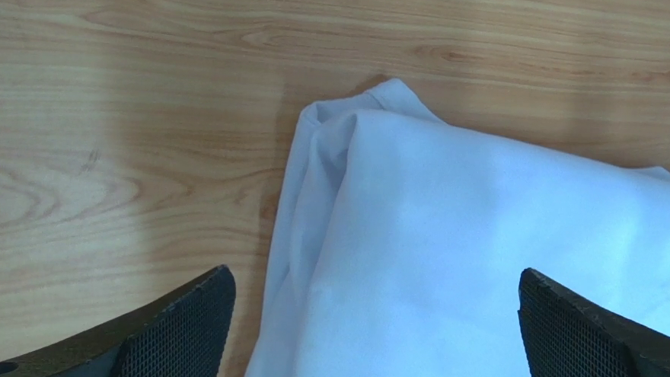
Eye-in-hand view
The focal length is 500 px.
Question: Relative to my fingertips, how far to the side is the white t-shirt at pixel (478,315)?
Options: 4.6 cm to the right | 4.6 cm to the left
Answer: 4.6 cm to the right

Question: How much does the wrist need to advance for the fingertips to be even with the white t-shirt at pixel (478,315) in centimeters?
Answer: 2.9 cm

